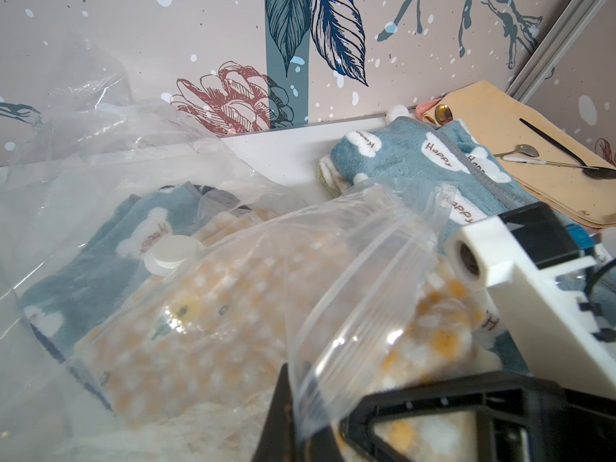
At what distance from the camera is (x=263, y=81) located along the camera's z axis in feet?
1.627

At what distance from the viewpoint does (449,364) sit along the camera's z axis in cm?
14.6

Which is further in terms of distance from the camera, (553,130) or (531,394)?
(553,130)

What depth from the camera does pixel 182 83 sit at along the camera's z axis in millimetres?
448

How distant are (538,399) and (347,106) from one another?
59.4 cm

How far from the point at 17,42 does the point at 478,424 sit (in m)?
0.625

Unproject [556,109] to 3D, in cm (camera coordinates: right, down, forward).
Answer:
(59.7, -27.5, 65.7)

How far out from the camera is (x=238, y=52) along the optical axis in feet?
1.463

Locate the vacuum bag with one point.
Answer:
(45, 224)

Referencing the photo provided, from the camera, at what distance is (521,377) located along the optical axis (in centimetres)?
11.3

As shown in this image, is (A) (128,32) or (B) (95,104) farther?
(B) (95,104)

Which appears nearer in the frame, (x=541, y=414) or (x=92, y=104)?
(x=541, y=414)

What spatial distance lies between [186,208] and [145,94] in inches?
9.68

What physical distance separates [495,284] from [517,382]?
1.74 inches

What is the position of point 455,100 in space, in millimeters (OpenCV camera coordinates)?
(341, -284, 618)

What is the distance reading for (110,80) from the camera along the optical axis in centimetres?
40.7

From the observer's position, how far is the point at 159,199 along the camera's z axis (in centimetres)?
34.4

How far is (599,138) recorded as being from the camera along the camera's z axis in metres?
0.598
